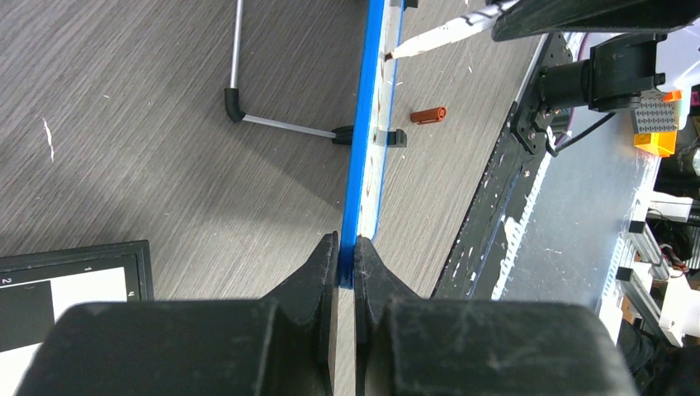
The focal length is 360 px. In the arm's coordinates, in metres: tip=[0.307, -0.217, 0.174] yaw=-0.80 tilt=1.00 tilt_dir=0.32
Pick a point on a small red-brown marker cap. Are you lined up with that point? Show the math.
Small red-brown marker cap: at (431, 115)
Going straight down, the gripper lands at: (232, 221)
Offset right in the image ≈ 0.194 m
Offset up in the image ≈ 0.100 m
Image right, in the arm's axes = (cos(yaw), sin(yaw)) = (cos(-0.80), sin(-0.80)) = (0.697, -0.717)
Image up, in the arm's axes = (-sin(yaw), cos(yaw)) = (0.717, 0.697)
Move = offset right · image right + offset up · image up = 0.194 · (0.697, -0.717) + 0.100 · (0.717, 0.697) = (0.207, -0.069) m
Goal = tip + move = (0.307, -0.217) + (0.207, -0.069) = (0.514, -0.286) m
Length of the move = √(0.207² + (-0.069)²) = 0.218 m
Lined up (within 0.02 m)? 0.218 ≥ 0.02, so no
